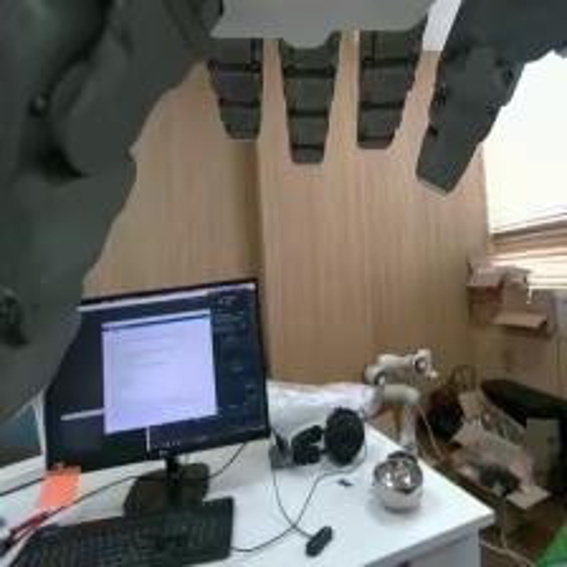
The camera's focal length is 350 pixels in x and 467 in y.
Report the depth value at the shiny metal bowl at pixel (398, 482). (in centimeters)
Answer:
approx. 74.9 centimeters
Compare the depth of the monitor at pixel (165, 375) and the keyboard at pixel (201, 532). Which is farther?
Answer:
the monitor
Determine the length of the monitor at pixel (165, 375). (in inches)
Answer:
approx. 20.8 inches
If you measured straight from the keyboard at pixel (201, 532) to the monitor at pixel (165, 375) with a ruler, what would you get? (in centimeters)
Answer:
approx. 30.3 centimeters
